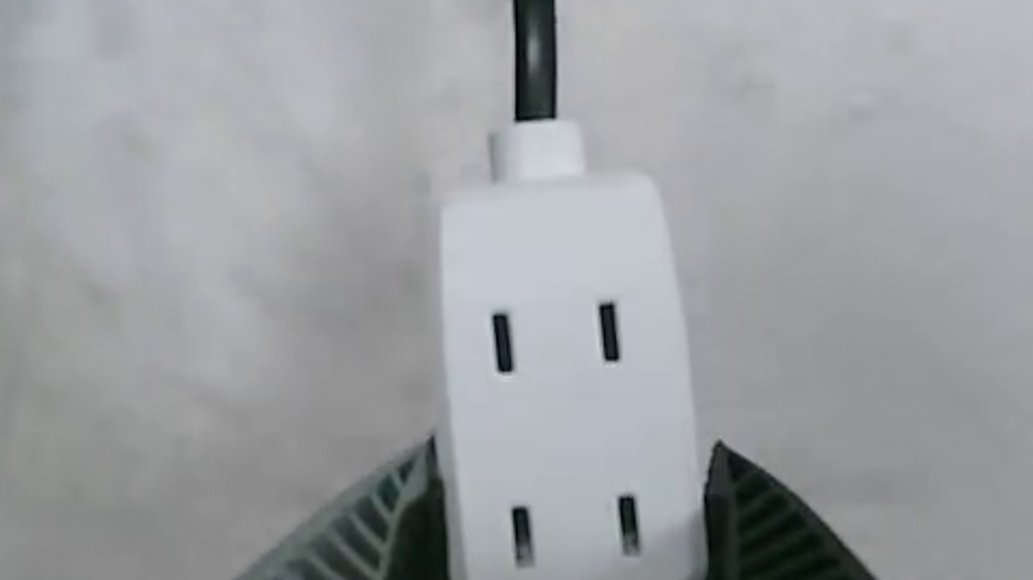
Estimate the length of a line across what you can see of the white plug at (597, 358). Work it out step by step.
True span ≈ 2.6 cm
Opposite edges: (444, 374), (685, 350)
Apparent span = √((685 - 444)² + (374 - 350)²) = 242 px
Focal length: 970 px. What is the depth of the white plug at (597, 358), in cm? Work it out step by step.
Depth = focal length × true span / apparent span = 970 × 2.6 / 242 = 10.4 cm
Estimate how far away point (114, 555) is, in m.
0.19
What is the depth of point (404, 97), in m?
0.17
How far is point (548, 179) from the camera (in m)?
0.11
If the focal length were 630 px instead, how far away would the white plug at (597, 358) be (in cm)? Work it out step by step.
Depth = focal length × true span / apparent span = 630 × 2.6 / 242 = 6.8 cm
